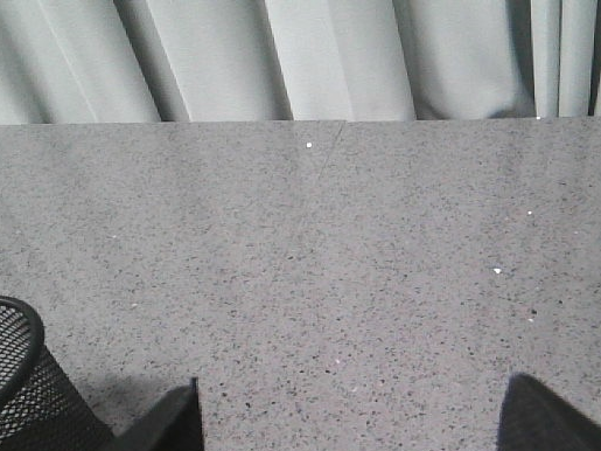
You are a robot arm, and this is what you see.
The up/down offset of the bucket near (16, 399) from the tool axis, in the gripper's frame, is 7 cm down.
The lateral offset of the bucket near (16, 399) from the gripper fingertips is 14 cm left.
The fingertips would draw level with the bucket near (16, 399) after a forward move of 12 cm.
